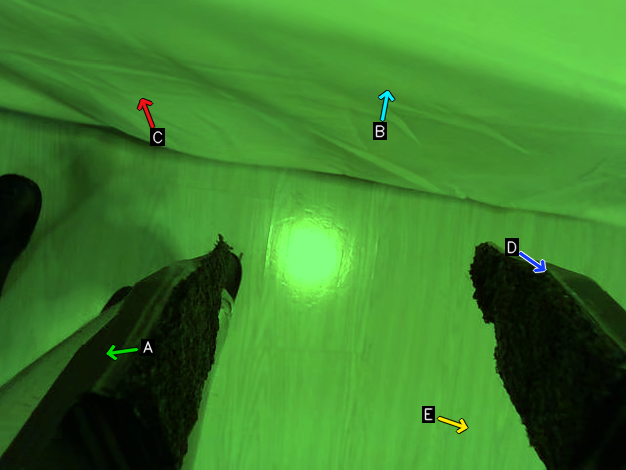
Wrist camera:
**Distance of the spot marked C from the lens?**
roughly 29.7 cm

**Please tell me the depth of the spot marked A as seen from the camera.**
roughly 6.3 cm

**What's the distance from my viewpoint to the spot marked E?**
roughly 73.9 cm

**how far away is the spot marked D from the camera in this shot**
roughly 8.1 cm

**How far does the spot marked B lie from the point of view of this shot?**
roughly 24.6 cm

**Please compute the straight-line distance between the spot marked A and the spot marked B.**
roughly 22.7 cm

